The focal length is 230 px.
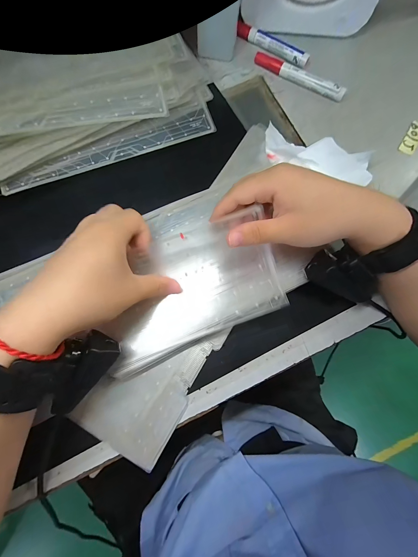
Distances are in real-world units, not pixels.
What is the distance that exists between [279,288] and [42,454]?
0.914 feet

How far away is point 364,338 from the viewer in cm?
105.2

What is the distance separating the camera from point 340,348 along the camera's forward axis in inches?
44.05

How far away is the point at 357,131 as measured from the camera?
32.5cm

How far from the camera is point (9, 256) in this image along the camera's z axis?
0.36 m

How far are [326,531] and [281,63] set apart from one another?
0.56 meters

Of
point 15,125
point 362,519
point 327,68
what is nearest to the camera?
point 362,519

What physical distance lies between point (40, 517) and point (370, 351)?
5.121 ft

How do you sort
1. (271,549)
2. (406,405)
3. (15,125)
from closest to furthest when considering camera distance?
(271,549)
(15,125)
(406,405)

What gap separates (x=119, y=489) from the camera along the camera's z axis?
414 mm

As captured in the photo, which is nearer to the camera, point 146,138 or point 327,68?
point 146,138

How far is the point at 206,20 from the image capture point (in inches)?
13.00

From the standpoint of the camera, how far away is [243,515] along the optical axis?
27.1 centimetres

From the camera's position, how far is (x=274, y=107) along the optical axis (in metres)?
0.35

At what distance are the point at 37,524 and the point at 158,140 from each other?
4.878 ft

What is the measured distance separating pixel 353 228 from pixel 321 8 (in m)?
0.37

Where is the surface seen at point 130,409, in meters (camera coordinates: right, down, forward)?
(-0.084, 0.142, 0.253)

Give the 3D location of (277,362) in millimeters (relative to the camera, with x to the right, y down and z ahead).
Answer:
(78, 96, 267)

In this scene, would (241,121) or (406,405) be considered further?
(406,405)

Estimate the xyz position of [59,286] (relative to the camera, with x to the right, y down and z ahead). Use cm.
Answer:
(-10.7, 0.6, 16.7)

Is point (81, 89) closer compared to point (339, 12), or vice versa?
point (81, 89)

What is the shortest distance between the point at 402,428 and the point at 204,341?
4.156 ft

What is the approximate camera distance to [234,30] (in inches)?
13.52
